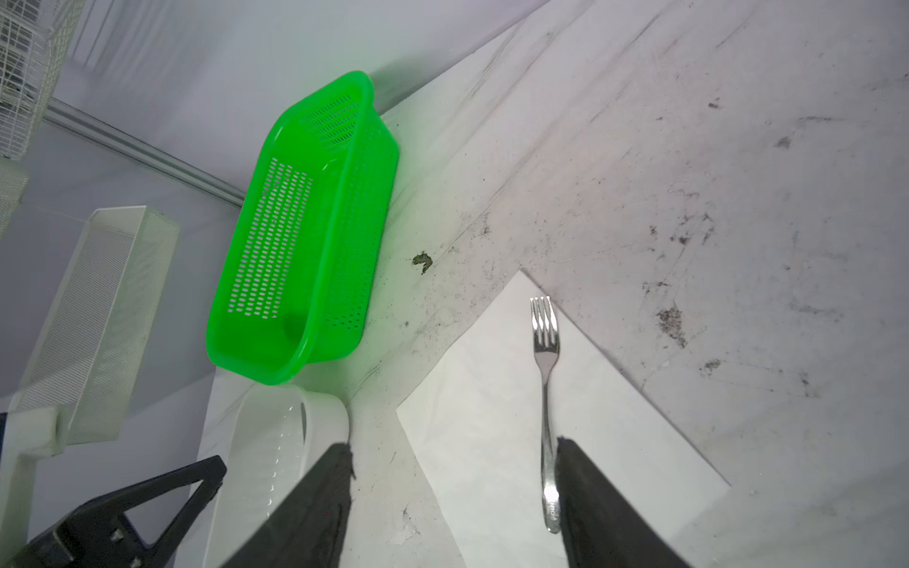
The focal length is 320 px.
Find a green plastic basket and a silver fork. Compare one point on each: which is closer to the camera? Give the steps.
Green plastic basket: at (291, 297), depth ≈ 52.1 cm
Silver fork: at (541, 306), depth ≈ 28.9 cm
Depths: 28.9 < 52.1
Closer to the camera: silver fork
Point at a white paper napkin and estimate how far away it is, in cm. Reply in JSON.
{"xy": [468, 417], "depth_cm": 29.9}
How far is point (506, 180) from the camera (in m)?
0.35
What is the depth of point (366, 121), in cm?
38.0
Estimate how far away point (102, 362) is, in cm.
43.2
